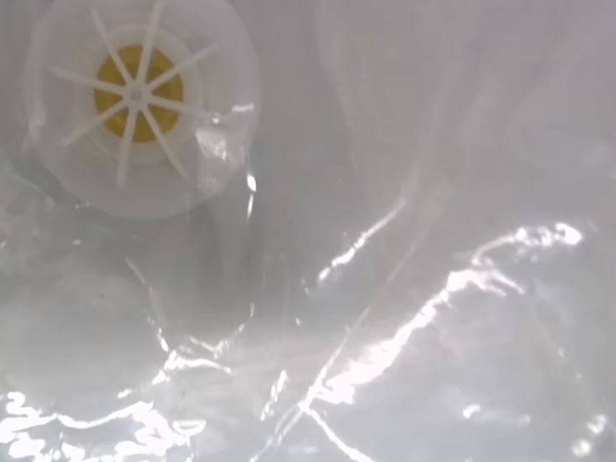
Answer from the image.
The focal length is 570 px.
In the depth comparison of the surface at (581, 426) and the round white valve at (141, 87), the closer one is the round white valve at (141, 87).
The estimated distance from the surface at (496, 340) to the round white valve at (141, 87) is eleven centimetres.
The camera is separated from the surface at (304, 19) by thirteen centimetres.
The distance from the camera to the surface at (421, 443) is sixteen centimetres.
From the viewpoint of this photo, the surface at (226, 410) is fifteen centimetres away.
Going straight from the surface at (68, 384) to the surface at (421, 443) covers nine centimetres.
